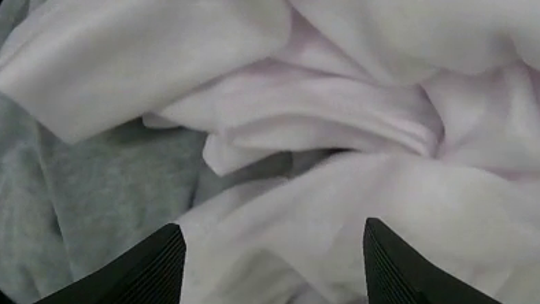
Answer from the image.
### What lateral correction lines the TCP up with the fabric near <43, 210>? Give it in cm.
Best guess: 9.1 centimetres left.

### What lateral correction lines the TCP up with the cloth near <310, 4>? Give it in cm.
Best guess: 1.1 centimetres right.

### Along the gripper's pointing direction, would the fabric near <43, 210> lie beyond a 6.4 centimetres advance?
No

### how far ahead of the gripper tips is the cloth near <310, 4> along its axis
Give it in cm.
5.2 centimetres from the fingertips.

